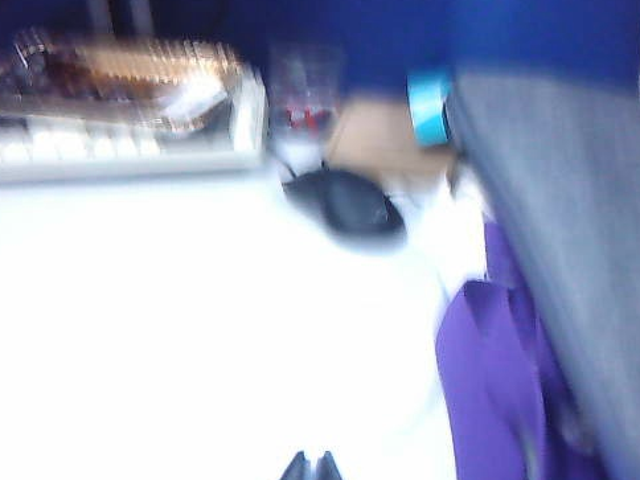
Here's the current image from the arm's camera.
From the camera, how far is pixel (603, 15) in inches? Approx. 21.7 inches.
Along the optical axis, what's the offset from pixel (351, 218) to pixel (316, 11) in inches? Approx. 6.4 inches.
how far pixel (571, 429) from pixel (351, 218)
Report lengths in inches. Approx. 9.5 inches.
How far is pixel (316, 11) from pixel (603, 15) in inches? Approx. 11.0 inches.
In this photo, does pixel (626, 418) lie less than 5 inches from the point the shot was taken from? No.
Estimate depth: pixel (571, 429). Report lengths in inches. Approx. 9.0 inches.
depth from camera for pixel (549, 19)
Report lengths in inches. Approx. 22.2 inches.
Please verify whether the lens is less than 50 inches from pixel (68, 4). Yes.
